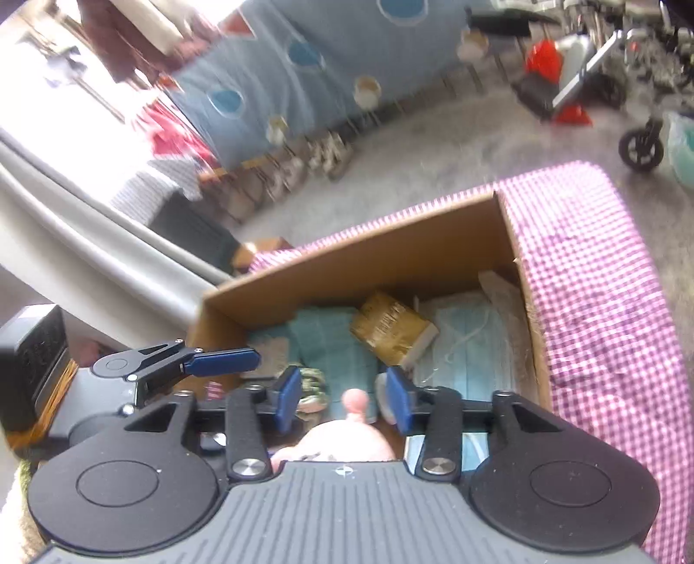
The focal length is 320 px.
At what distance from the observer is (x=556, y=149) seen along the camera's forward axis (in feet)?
2.787

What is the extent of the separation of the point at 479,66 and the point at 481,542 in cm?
165.7

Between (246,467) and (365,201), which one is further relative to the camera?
(365,201)

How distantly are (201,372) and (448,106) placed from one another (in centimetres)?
159.1

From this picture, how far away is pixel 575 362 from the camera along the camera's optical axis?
0.717 feet

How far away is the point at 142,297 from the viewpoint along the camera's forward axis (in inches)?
39.78

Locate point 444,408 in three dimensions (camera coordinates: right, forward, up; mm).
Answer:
(28, 85, -32)

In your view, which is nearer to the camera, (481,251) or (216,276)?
(481,251)

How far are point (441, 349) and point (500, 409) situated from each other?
0.199 m

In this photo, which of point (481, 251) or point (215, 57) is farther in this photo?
point (215, 57)

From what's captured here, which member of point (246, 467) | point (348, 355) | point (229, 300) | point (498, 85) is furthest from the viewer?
point (498, 85)

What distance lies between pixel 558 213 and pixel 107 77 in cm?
252.3

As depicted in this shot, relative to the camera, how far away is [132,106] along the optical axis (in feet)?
4.882

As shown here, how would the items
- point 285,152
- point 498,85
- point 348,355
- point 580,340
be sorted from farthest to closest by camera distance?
point 285,152
point 498,85
point 348,355
point 580,340

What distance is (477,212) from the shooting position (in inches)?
8.73

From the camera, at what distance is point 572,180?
29.3 cm

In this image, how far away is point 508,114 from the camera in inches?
41.76

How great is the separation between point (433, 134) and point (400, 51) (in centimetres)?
42.1

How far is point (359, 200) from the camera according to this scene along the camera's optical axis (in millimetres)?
1314

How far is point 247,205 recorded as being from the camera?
1910mm

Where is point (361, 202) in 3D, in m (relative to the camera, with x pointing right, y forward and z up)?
(0.070, 1.294, 0.386)

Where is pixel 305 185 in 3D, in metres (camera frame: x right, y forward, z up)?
(-0.214, 1.669, 0.599)

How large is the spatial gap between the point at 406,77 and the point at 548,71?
689 mm
